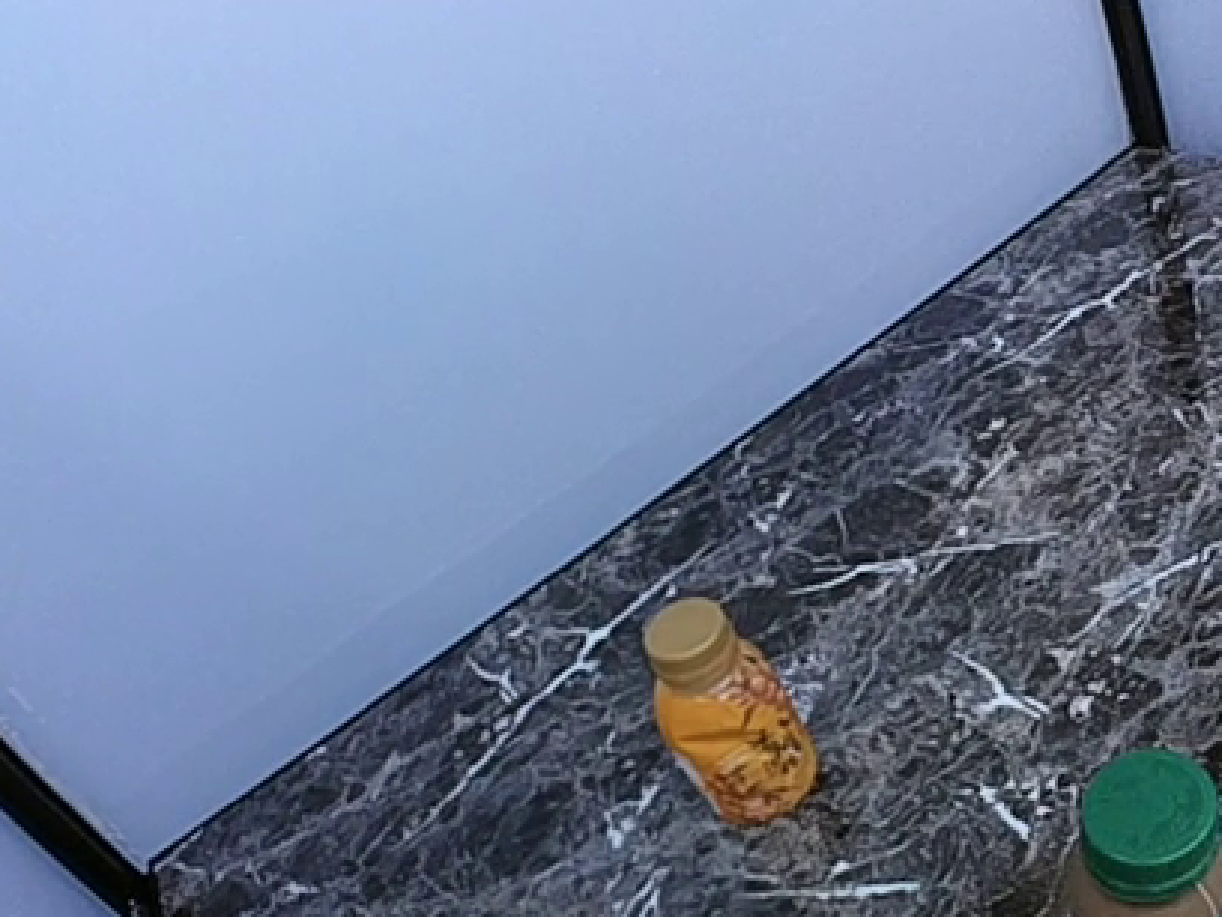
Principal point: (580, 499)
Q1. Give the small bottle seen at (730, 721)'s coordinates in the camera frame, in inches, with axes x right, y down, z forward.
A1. (2.7, 4.0, 18.0)

